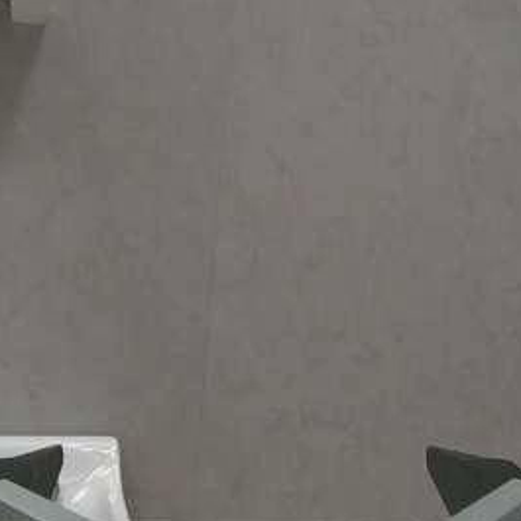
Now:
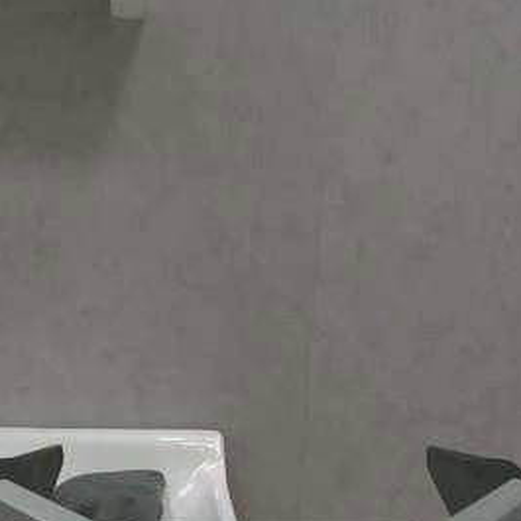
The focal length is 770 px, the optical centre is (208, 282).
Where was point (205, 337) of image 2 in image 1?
[101, 343]
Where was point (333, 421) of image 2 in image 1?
[227, 427]
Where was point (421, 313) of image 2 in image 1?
[313, 321]
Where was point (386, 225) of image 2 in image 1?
[279, 235]
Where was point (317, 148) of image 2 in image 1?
[214, 159]
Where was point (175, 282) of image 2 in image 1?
[72, 287]
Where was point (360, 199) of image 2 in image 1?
[255, 210]
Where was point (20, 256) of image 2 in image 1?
out of view
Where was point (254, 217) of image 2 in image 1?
[152, 224]
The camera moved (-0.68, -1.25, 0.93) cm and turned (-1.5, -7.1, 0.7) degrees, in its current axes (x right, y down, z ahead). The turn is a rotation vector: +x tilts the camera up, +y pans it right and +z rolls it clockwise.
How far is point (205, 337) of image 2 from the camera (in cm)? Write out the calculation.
In image 1: (101, 343)
Lens distortion: small
Corrected for the turn = (101, 343) rotated by (1.5, 7.1, -0.7) degrees = (198, 323)
Disparity in y = 323 - 337 = -14 px
Pixels from centre = 323 - 282 = 41 px
Depth = (focal length * move down - pixels from centre * move ahead) / disparity = (770 * (-1.25) - 41 * 0.93) / (-14) = (-962.5 - 38.13) / (-14) = -1000.63 / (-14) = 71.5 cm
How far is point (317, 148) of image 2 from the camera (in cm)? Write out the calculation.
In image 1: (214, 159)
Lens distortion: small
Corrected for the turn = (214, 159) rotated by (1.5, 7.1, -0.7) degrees = (309, 136)
Disparity in y = 136 - 148 = -12 px
Pixels from centre = 136 - 282 = -146 px
Depth = (focal length * move down - pixels from centre * move ahead) / disparity = (770 * (-1.25) - (-146) * 0.93) / (-12) = (-962.5 - (-135.78)) / (-12) = -826.72 / (-12) = 68.9 cm
